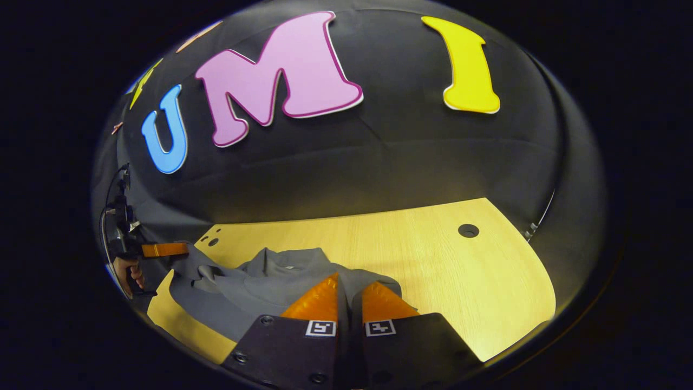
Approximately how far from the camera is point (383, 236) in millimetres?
404

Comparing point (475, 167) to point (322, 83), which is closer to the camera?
point (322, 83)

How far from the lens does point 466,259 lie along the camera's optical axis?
27.6cm

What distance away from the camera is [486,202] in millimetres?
408

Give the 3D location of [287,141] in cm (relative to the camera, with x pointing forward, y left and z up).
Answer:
(32.9, 12.4, 13.8)

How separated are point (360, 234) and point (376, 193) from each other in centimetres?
12.3

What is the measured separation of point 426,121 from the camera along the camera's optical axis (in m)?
0.288

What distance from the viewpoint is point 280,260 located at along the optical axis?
37.7cm

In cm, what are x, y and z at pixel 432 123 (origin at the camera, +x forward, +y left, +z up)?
(29.1, -17.2, 17.3)

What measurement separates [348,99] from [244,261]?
1.703 ft

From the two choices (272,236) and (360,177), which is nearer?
(360,177)

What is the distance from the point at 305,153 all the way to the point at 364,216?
0.837ft

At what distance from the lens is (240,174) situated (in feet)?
1.278

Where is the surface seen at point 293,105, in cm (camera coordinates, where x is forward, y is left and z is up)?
(27.0, 10.0, 19.8)

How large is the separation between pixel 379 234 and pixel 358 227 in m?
0.065

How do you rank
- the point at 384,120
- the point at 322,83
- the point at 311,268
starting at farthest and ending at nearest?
1. the point at 311,268
2. the point at 384,120
3. the point at 322,83

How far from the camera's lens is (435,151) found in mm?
337

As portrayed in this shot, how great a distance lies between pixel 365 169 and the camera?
14.99 inches

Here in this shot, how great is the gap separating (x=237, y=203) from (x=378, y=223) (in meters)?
0.437

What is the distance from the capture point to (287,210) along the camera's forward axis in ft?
1.613

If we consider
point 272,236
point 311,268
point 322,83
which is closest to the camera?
point 322,83

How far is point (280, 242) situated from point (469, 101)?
62.1 cm

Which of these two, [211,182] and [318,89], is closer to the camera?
[318,89]
